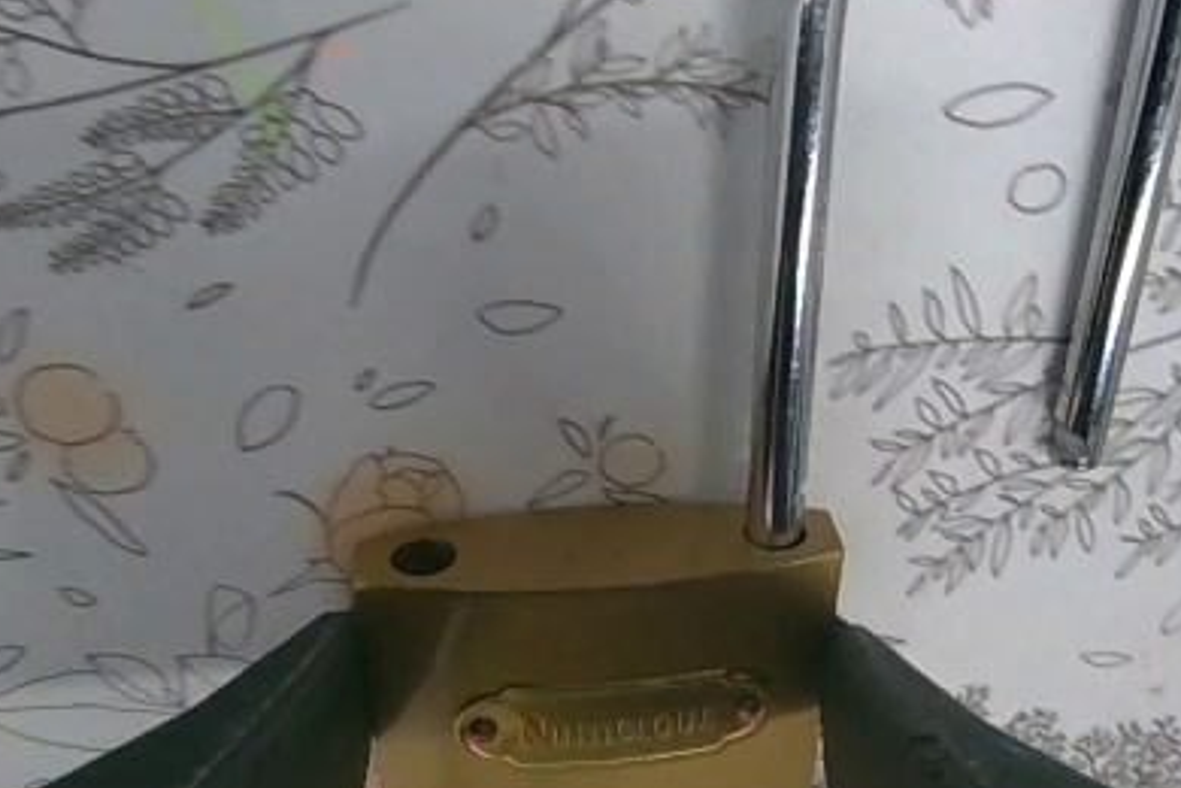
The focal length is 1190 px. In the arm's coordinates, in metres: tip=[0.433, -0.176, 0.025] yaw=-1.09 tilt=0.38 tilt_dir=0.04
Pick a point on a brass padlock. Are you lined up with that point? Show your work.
Brass padlock: at (592, 677)
Where the gripper would land: (595, 648)
Gap right in the picture: about -0.002 m
Gap up in the picture: about 0.005 m, ignoring height (the point only appears below the landing spot because of the viewpoint)
Picture right, in the arm's axes = (cos(yaw), sin(yaw)) = (cos(-1.09), sin(-1.09)) = (0.462, -0.887)
Picture up, in the arm's axes = (-sin(yaw), cos(yaw)) = (0.887, 0.462)
Move = gap right * picture right + gap up * picture up = -0.002 * (0.462, -0.887) + 0.005 * (0.887, 0.462) = (0.004, 0.004) m
New position = tip + move = (0.433, -0.176) + (0.004, 0.004) = (0.437, -0.172) m
Length of the move = sqrt(0.004^2 + 0.004^2) = 0.006 m
Lined up (within 0.02 m)? 0.006 < 0.02, so yes
